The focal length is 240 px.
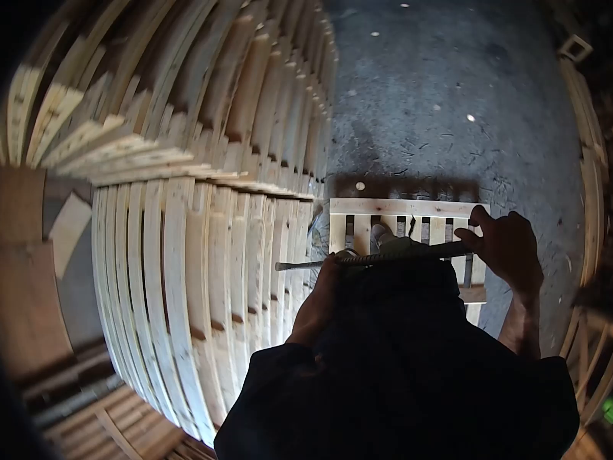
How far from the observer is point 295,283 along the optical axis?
1430 millimetres

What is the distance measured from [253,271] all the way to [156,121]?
783mm

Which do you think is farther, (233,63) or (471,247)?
(233,63)

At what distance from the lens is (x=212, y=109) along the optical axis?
1.888 ft

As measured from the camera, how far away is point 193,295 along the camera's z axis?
2.352 feet

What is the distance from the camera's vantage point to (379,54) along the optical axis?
1.455 metres

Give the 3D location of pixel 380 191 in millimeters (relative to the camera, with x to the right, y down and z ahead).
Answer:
(458, -244, 1412)

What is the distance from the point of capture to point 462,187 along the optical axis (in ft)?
4.119

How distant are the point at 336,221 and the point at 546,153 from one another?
1.771 m

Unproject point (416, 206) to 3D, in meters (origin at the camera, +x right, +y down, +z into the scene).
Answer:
(0.633, -0.137, 1.251)

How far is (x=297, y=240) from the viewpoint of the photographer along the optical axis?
143.3cm

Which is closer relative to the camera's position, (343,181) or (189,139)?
(189,139)

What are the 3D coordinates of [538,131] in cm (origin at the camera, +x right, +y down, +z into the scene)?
(177.2, -80.0, 102.9)

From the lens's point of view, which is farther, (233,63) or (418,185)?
(418,185)

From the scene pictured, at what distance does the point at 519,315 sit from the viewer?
0.213 metres

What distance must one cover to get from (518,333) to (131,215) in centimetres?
120.2

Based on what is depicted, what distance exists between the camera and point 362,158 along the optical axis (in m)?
1.468

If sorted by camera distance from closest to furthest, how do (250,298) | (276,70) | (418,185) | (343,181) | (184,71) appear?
(184,71), (276,70), (250,298), (418,185), (343,181)

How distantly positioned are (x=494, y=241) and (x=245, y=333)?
3.323 ft

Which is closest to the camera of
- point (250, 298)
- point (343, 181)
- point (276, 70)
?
point (276, 70)

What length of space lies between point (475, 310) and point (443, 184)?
85.5 cm

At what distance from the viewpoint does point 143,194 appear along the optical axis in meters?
0.744

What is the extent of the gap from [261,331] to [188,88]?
1.076 m
